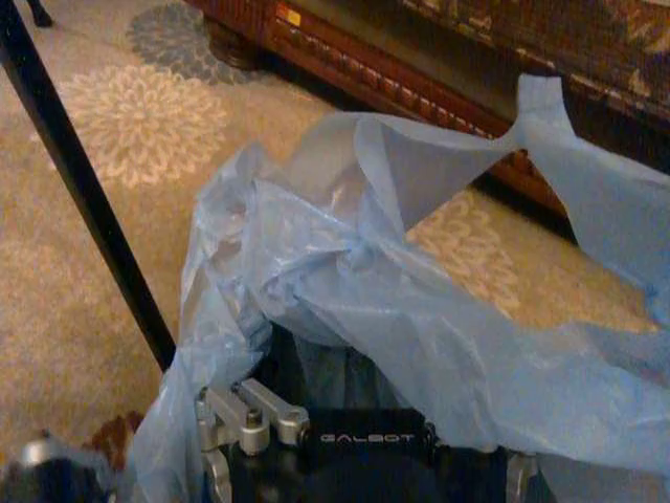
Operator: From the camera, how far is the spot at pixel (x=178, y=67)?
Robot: ~78.5 centimeters
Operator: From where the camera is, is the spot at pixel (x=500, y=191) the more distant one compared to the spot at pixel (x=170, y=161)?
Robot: Yes
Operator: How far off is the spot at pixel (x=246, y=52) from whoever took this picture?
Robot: ~83.8 centimeters
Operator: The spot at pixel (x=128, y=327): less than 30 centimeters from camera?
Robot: No
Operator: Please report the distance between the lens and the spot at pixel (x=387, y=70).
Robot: ~69.7 centimeters
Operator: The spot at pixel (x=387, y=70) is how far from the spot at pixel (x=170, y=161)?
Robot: ~44.4 centimeters
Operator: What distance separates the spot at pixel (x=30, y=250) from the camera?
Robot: ~44.8 centimeters
